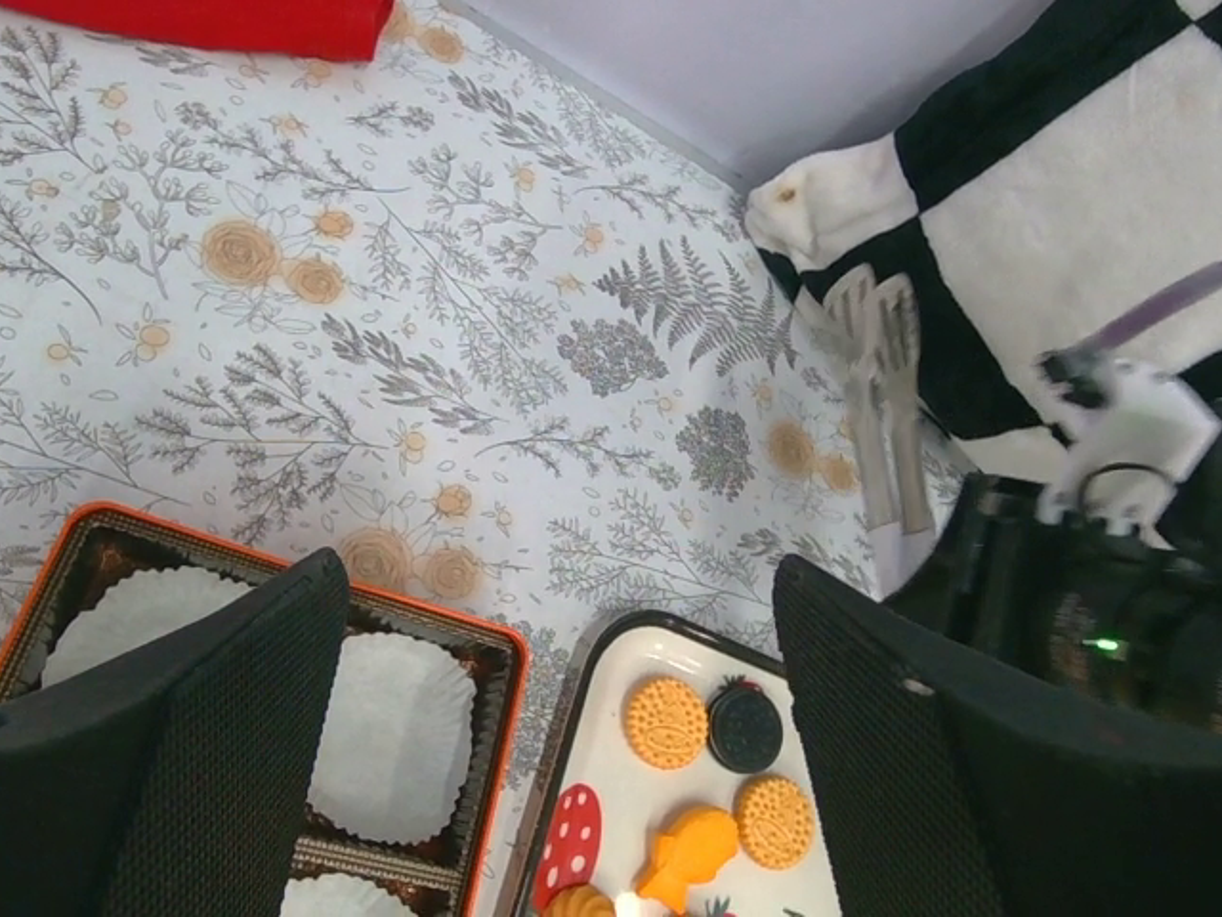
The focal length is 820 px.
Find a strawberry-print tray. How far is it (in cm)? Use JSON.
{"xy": [608, 801], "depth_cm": 42.5}
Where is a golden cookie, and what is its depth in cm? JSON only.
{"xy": [663, 721], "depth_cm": 43.9}
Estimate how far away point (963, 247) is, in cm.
47.1
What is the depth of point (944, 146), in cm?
48.5
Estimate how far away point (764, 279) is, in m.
0.590
